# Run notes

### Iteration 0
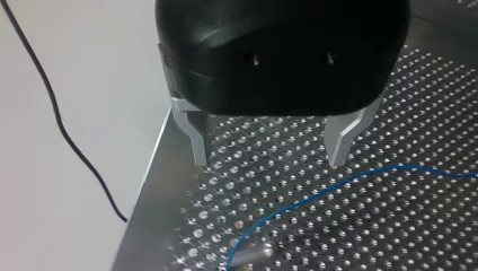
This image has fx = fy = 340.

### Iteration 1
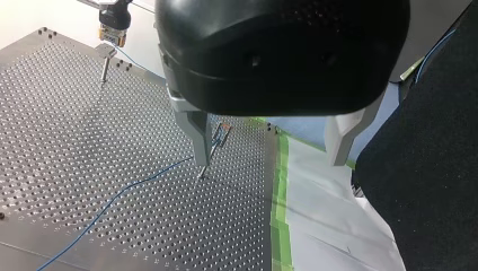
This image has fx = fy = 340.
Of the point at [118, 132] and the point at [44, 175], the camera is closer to the point at [44, 175].
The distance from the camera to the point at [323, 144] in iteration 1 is 1286 millimetres.
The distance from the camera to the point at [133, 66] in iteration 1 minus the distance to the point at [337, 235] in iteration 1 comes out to 196 millimetres.
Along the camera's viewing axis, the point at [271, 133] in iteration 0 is 425 millimetres out.
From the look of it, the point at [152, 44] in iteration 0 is 437 millimetres from the camera.
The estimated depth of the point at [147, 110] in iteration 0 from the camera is 402 millimetres.
